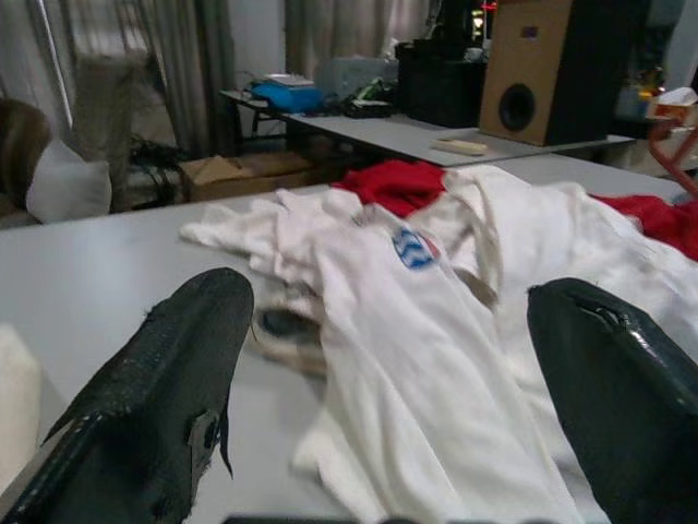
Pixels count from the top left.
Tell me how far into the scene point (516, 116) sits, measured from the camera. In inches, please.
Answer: It's roughly 42.4 inches from the lens.
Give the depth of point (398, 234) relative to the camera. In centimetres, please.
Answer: I'd estimate 36.8 centimetres.
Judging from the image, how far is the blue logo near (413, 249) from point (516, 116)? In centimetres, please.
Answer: Estimated: 88.2 centimetres.
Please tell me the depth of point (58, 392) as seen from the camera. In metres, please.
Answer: The camera is 0.306 metres from point (58, 392).
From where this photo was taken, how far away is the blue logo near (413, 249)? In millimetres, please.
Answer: The camera is 349 millimetres from the blue logo near (413, 249).
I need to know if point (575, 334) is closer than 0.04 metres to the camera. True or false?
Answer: False
